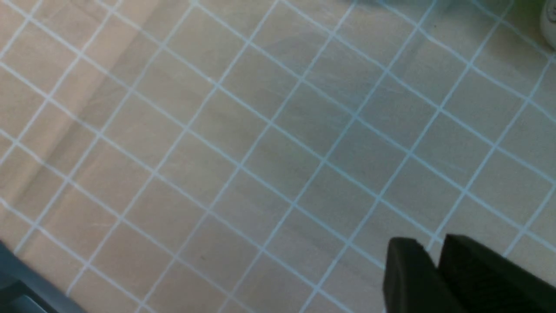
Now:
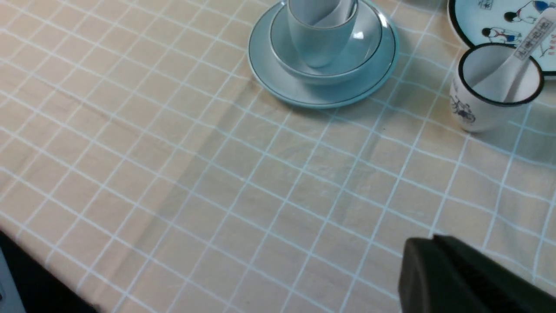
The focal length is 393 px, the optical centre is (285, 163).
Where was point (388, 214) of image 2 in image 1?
[411, 162]
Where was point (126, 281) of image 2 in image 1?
[35, 208]
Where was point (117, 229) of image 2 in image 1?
[22, 132]
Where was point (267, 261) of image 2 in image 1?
[234, 207]
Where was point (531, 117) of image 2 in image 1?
out of view
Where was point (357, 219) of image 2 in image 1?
[367, 165]
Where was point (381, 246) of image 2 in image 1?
[392, 206]
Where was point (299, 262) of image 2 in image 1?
[278, 214]
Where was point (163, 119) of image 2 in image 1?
out of view
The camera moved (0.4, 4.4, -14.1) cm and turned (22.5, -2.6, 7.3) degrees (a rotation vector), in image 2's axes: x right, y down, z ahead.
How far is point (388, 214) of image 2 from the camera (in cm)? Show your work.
In image 1: (411, 162)
Lens distortion: small
Without the rotation = (411, 162) rotated by (-22.5, 2.6, -7.3) degrees = (450, 306)
Parallax in y = 306 - 214 = 92 px
Pixels from centre = 306 - 163 = 143 px
Depth = (focal length * move down - pixels from centre * move ahead) / parallax = (393 * 4.4 - 143 * (-14.1)) / 92 = (1729.2 - (-2016.3)) / 92 = 3745.5 / 92 = 40.7 cm
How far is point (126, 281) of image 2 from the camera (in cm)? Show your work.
In image 1: (35, 208)
Lens distortion: small
Without the rotation = (35, 208) rotated by (-22.5, 2.6, -7.3) degrees = (43, 413)
Parallax in y = 413 - 281 = 132 px
Pixels from centre = 413 - 163 = 250 px
Depth = (focal length * move down - pixels from centre * move ahead) / parallax = (393 * 4.4 - 250 * (-14.1)) / 132 = (1729.2 - (-3525)) / 132 = 5254.2 / 132 = 39.8 cm
